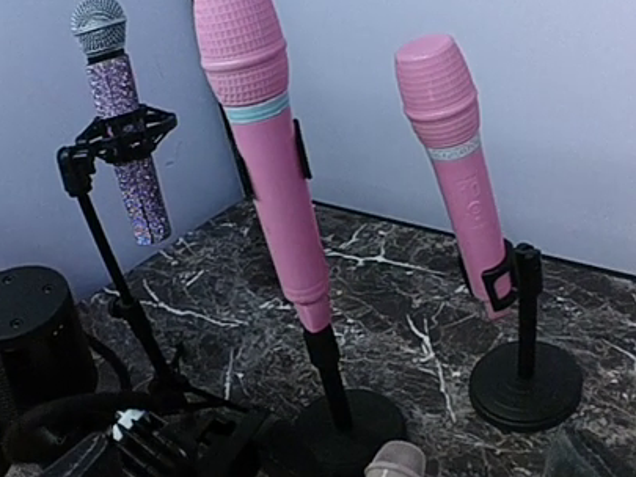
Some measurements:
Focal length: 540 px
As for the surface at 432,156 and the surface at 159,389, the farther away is the surface at 159,389.
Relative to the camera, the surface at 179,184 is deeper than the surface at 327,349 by 541 mm.
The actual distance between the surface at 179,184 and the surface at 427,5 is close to 550 mm.
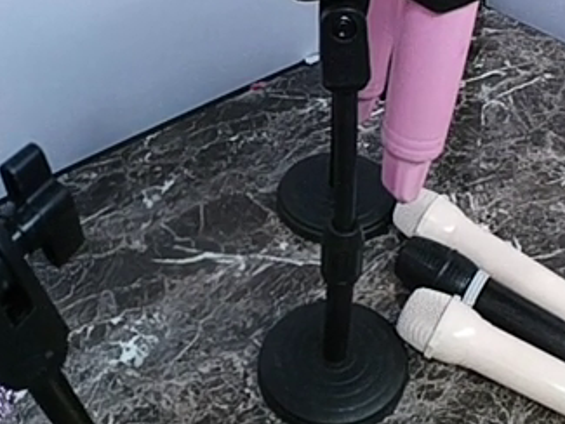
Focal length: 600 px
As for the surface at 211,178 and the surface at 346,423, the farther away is the surface at 211,178.
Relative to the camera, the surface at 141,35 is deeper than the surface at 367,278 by 119 mm.
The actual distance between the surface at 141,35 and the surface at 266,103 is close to 162 mm.
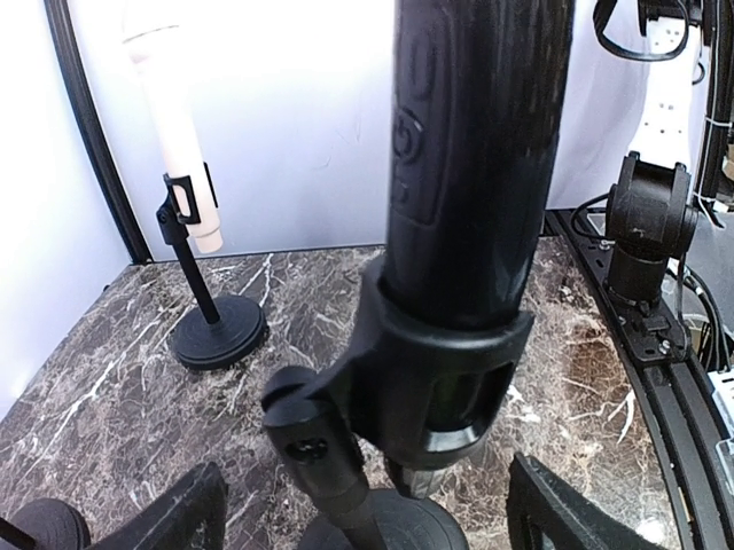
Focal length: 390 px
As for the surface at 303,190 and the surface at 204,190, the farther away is the surface at 303,190.
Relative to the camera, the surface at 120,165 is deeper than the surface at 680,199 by 352 mm.
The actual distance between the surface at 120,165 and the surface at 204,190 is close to 430 mm.
